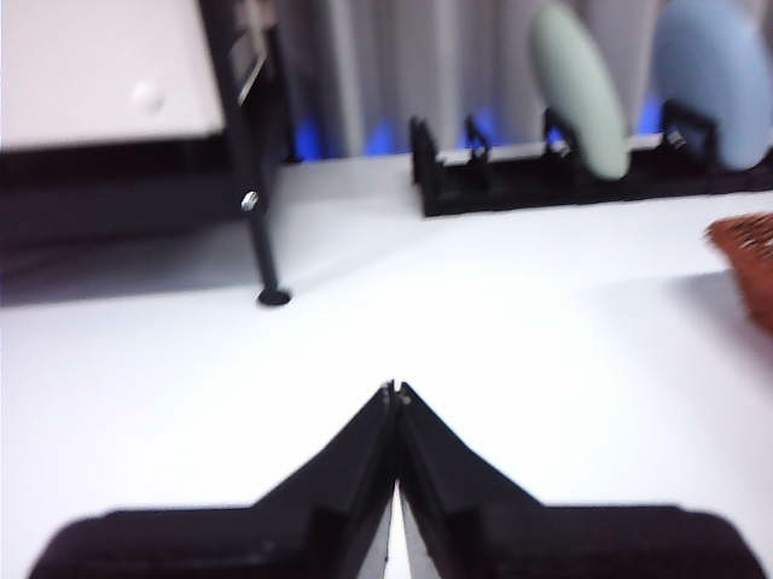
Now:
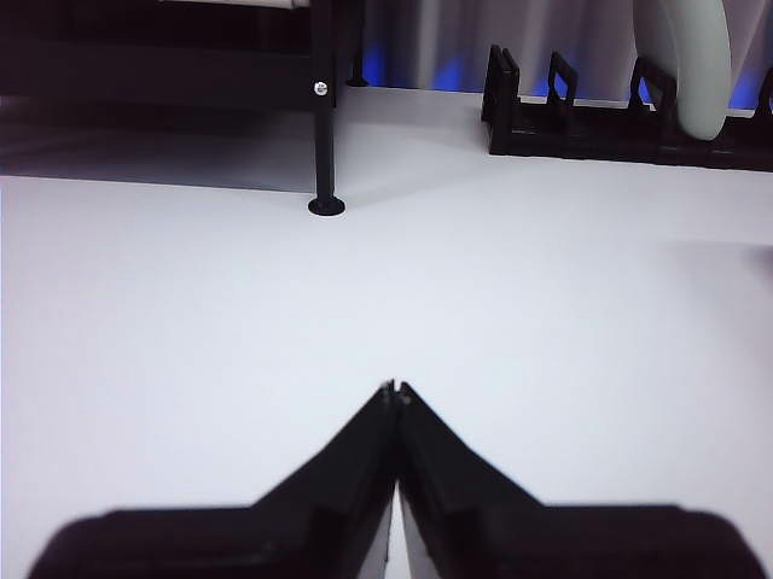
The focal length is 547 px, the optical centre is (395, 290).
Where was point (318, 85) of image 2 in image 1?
[245, 199]
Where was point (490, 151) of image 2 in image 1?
[425, 213]
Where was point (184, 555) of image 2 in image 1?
on the gripper
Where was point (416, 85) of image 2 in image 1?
[349, 152]
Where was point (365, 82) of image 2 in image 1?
[301, 157]
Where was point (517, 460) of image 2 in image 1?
hidden
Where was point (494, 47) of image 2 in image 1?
[414, 117]
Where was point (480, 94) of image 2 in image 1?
[410, 155]
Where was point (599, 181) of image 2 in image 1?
[526, 231]
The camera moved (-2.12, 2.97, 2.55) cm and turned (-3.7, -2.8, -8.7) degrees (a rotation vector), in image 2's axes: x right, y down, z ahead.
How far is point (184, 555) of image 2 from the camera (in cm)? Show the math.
Match in image 1: it moves with the camera, so can't triangulate
Depth by eye ≈ 5.2 cm
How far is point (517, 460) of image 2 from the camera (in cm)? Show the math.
Match in image 1: hidden, so can't triangulate
Depth by eye ≈ 24.7 cm
